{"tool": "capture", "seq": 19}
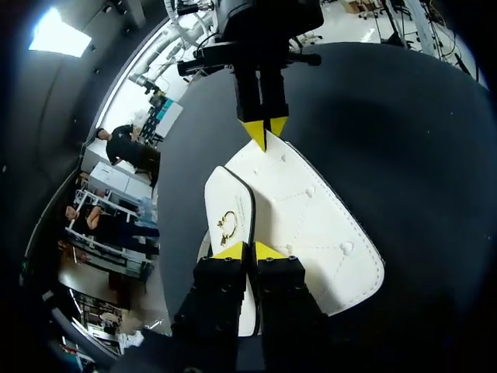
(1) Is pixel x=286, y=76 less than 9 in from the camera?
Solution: No
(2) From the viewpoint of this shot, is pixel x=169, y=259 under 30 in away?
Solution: Yes
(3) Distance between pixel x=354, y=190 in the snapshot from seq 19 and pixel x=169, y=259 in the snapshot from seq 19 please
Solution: 15.7 in
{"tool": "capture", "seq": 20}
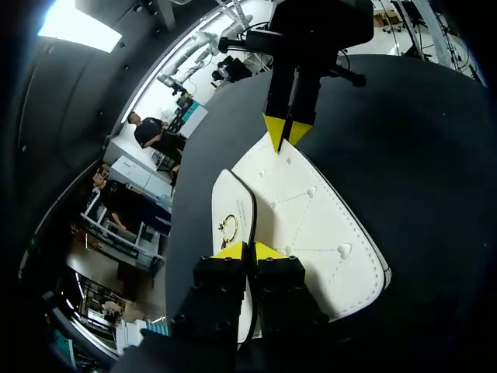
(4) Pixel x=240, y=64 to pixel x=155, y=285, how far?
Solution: 221.9 in
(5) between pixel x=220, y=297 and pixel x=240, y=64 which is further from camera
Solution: Pixel x=240, y=64
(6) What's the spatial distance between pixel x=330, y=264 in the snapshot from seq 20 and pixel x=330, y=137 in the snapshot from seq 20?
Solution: 6.5 in
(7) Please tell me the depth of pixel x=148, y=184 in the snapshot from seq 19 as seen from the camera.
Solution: 181.5 in
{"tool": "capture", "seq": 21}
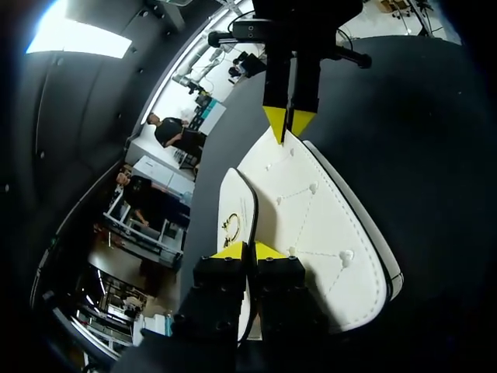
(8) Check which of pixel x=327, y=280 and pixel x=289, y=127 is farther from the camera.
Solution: Pixel x=289, y=127
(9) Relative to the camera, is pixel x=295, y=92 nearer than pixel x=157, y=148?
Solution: Yes
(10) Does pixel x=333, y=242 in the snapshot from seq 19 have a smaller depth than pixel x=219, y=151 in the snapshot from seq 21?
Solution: Yes
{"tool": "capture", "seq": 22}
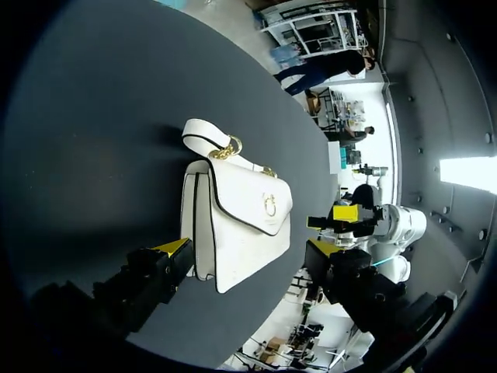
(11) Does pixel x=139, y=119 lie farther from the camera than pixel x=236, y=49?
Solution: No
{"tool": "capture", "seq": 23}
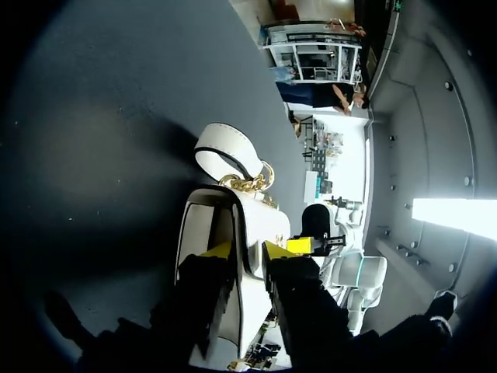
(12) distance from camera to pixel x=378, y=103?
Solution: 147.8 in
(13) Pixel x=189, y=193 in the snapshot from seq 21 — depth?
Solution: 167.0 in
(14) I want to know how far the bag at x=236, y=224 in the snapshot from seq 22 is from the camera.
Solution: 6.8 in
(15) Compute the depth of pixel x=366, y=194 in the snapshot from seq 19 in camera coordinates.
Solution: 4.9 in
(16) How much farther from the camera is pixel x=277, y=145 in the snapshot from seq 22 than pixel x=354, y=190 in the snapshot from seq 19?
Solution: 10.3 in
